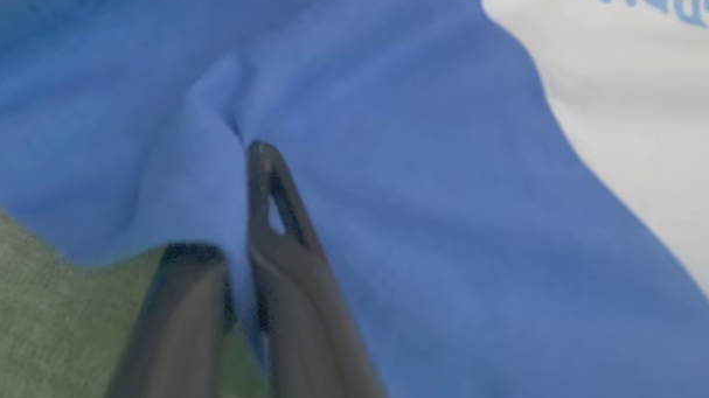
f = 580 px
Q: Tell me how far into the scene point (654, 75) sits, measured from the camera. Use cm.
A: 17.0 centimeters
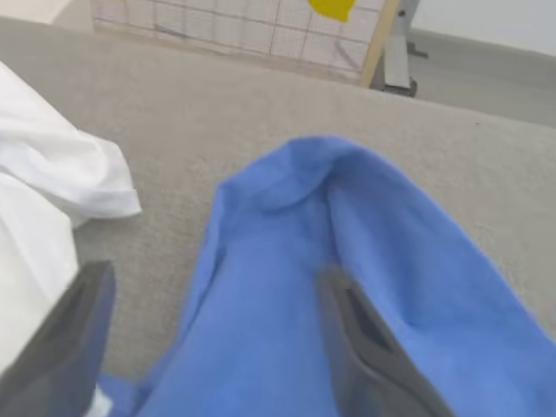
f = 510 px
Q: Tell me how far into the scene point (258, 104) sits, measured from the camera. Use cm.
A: 29.9 centimeters
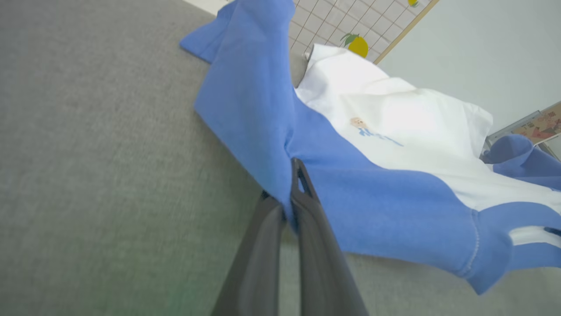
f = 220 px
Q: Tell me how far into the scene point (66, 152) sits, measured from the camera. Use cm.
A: 11.0 centimeters
